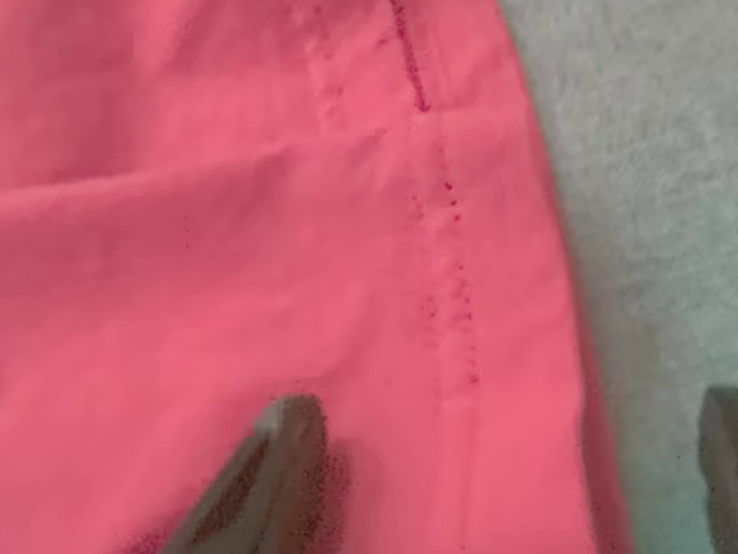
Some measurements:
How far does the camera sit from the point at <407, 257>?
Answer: The depth is 0.122 m.
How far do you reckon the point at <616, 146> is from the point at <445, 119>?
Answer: About 0.027 m.
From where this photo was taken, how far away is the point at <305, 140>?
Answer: Estimated at 0.136 m.
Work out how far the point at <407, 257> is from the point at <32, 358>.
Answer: 0.052 m or so.
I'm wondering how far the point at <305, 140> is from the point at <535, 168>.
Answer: Close to 0.034 m.
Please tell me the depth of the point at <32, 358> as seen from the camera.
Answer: It's 0.129 m away.
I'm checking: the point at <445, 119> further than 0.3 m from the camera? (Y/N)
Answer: N
